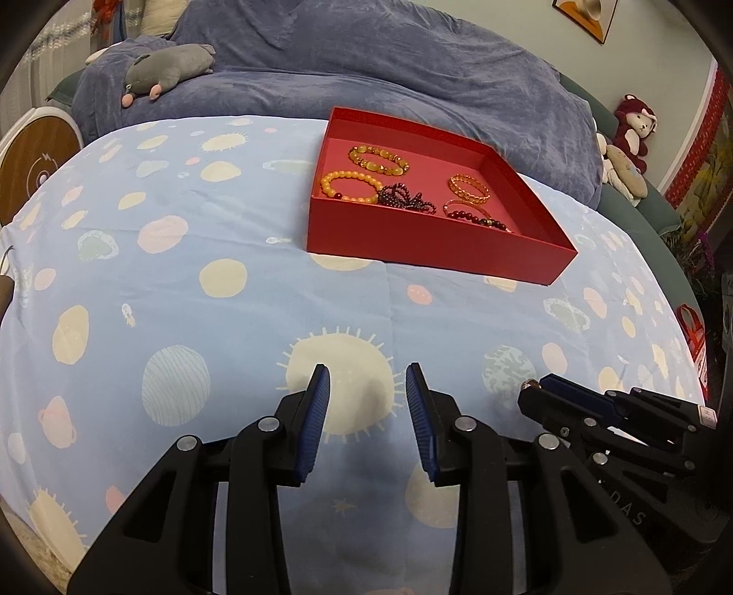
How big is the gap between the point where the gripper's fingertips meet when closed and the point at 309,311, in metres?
0.061

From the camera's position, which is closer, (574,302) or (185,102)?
(574,302)

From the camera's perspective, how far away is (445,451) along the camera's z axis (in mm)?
69

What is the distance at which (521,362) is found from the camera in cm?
18.2

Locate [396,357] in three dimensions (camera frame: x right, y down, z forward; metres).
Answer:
(0.018, 0.036, 0.166)

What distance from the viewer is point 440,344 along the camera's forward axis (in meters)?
0.178

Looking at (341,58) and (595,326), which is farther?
(341,58)

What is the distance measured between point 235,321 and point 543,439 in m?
0.163

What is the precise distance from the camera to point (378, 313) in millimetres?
183

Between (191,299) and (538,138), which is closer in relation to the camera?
(191,299)

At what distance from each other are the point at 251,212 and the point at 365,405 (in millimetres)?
179

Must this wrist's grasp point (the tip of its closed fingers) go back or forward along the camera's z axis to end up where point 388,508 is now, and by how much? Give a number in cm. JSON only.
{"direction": "back", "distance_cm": 1.9}

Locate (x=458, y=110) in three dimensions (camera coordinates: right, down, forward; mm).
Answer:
(355, -731, 881)

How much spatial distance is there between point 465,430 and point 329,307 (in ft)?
0.399

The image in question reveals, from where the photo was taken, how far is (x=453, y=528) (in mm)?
107

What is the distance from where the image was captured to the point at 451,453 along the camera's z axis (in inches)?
2.71

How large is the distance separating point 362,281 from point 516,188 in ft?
0.828

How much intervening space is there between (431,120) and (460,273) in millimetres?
761

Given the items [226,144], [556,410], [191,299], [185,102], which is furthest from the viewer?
[185,102]

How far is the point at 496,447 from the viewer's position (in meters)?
0.064

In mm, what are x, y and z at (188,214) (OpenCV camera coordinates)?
(-155, -72, 202)

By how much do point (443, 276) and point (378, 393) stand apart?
112 mm

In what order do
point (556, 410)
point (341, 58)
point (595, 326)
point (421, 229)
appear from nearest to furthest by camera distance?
point (556, 410)
point (421, 229)
point (595, 326)
point (341, 58)

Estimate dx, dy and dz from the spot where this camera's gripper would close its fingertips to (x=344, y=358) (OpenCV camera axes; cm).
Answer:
(-1.3, 0.0, 2.8)

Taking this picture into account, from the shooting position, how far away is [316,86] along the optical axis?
71.8 centimetres

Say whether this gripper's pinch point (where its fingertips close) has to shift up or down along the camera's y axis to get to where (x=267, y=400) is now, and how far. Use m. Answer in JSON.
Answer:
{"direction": "down", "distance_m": 0.019}

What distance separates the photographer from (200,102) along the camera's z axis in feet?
1.979
